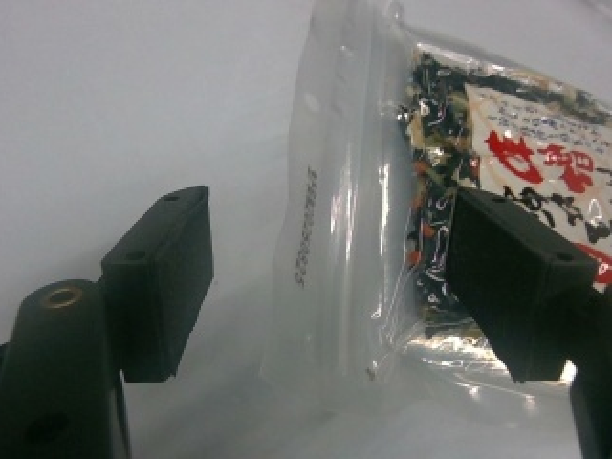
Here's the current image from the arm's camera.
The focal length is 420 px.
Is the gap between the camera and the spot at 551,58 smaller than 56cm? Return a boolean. True
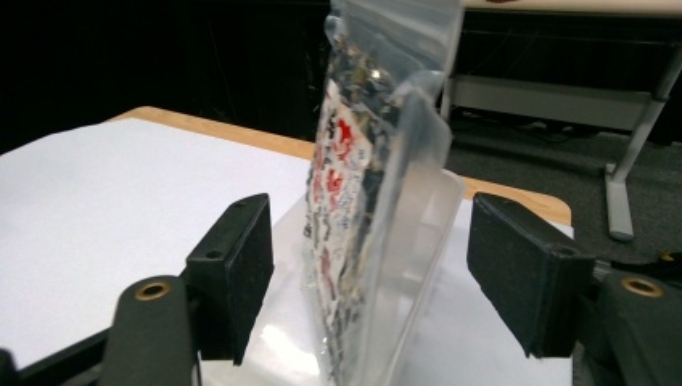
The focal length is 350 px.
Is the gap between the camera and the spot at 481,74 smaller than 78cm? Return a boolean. False
